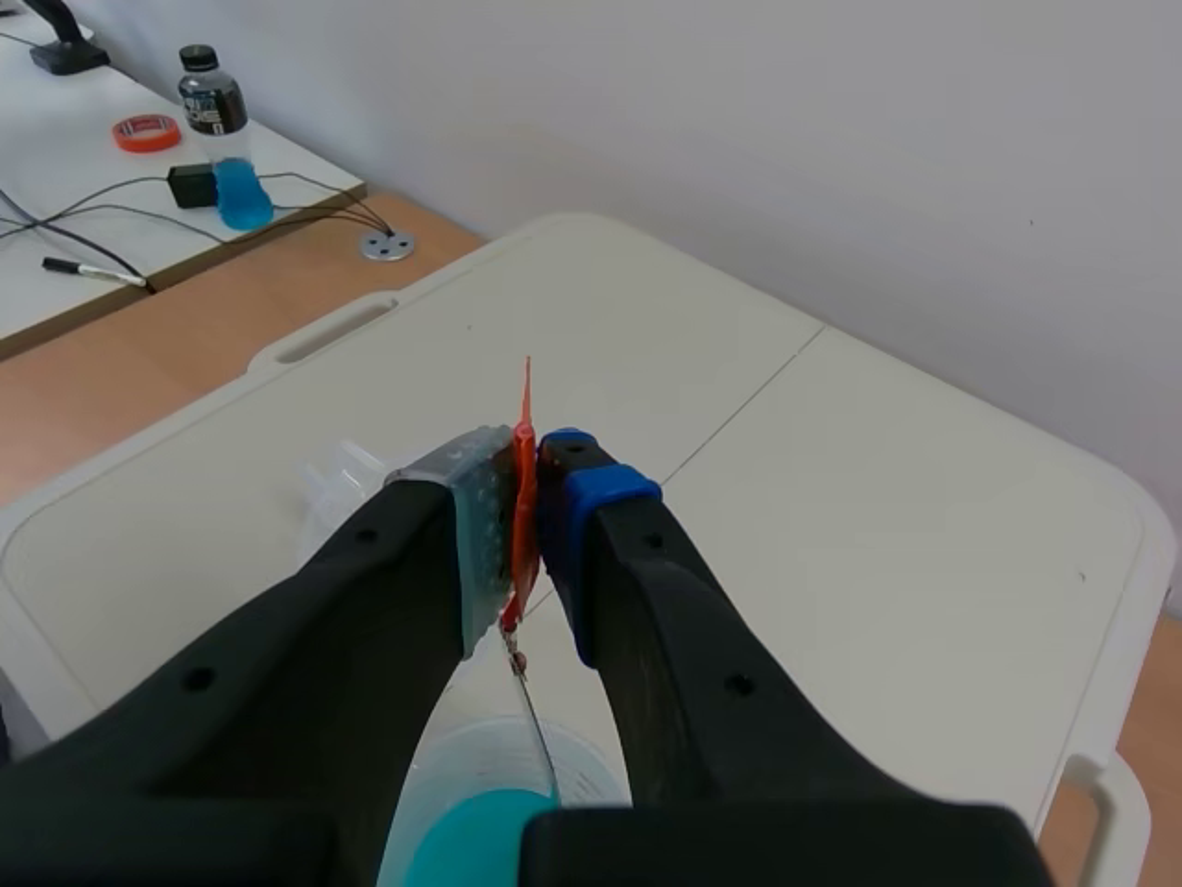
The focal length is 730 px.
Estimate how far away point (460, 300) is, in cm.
57.6
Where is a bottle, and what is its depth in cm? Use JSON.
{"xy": [211, 89], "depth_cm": 86.3}
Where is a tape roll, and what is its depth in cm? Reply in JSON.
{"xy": [150, 135], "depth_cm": 113.3}
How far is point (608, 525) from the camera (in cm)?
9.4
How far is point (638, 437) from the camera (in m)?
0.492
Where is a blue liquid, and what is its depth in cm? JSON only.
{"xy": [484, 854], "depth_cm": 29.0}
